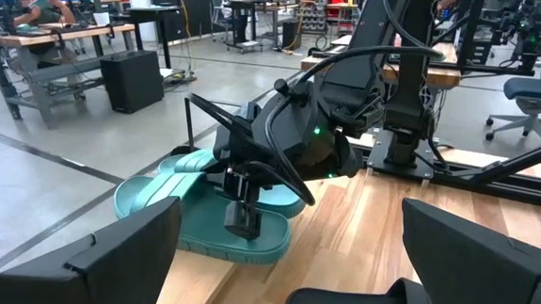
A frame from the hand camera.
What's the z-distance of the spot at (44, 222) from the camera (metres)?
1.85 m.
Please report how much more distance separates the camera from the spot at (1, 234) than from the spot at (382, 203). Use metres.
1.19 m.
distance the spot at (142, 150) and the spot at (207, 291)
Use metres.
2.56 m.
